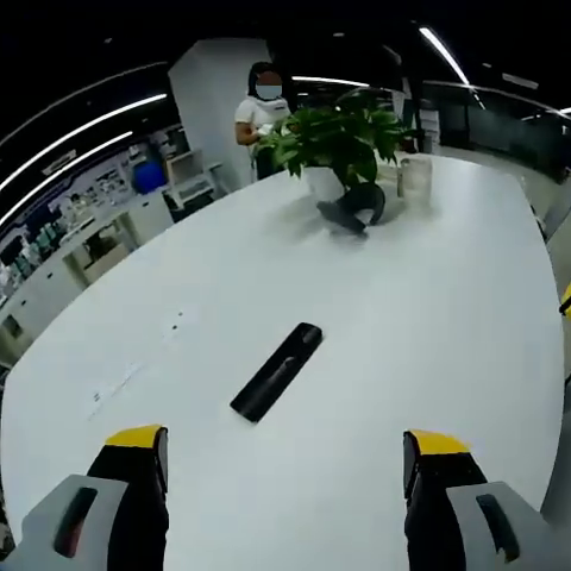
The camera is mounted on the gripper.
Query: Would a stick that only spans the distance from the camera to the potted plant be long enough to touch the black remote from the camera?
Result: Yes
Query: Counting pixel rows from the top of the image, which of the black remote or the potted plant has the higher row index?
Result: The black remote
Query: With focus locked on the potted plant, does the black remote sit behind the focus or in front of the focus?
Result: In front of the focus
